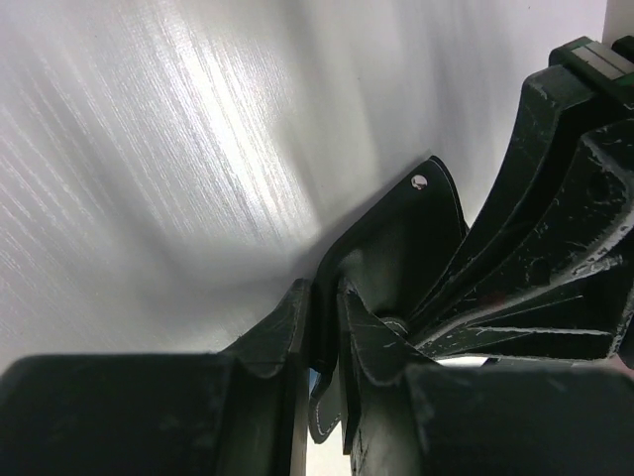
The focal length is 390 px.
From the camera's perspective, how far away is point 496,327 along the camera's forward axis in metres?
0.15

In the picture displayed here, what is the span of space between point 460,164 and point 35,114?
168 mm

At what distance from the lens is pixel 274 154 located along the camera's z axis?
12.7 cm

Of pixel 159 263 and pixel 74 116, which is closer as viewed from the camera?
pixel 74 116

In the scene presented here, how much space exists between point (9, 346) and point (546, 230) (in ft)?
0.49

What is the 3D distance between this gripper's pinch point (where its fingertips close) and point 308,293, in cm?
2.0

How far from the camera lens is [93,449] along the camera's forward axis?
0.03 meters

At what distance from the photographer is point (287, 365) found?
0.07m

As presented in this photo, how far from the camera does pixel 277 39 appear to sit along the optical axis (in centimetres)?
11.7

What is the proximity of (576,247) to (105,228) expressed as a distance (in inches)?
5.02

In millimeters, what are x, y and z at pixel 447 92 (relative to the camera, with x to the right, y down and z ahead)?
(55, -64, 169)

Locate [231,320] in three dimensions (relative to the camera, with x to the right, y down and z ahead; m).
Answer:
(-0.032, 0.029, 0.135)

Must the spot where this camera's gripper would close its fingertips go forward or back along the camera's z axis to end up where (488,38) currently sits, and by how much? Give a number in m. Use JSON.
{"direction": "forward", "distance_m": 0.026}

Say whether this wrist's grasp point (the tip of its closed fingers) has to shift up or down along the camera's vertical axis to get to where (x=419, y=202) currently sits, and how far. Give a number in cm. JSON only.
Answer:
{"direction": "up", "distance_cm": 3.4}

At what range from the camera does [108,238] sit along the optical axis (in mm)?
104

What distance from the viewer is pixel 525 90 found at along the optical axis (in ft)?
0.38

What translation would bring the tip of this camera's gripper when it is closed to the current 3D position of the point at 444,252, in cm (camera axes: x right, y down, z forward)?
(5.5, -1.3, 2.7)

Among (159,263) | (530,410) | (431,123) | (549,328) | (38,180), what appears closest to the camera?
(530,410)

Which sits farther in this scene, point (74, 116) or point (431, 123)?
point (431, 123)

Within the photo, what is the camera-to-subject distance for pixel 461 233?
7.06 inches

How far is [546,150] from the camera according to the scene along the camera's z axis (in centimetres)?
11.1

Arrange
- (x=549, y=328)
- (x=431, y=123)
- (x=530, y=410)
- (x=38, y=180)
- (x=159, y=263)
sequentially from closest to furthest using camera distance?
(x=530, y=410)
(x=38, y=180)
(x=159, y=263)
(x=549, y=328)
(x=431, y=123)

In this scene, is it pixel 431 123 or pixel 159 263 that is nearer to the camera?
pixel 159 263

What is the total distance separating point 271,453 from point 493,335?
0.12 m

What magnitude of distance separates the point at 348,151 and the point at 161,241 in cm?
7.3

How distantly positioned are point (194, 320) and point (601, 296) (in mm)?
138

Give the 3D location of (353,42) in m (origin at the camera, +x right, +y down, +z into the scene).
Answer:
(0.011, -0.068, 0.133)
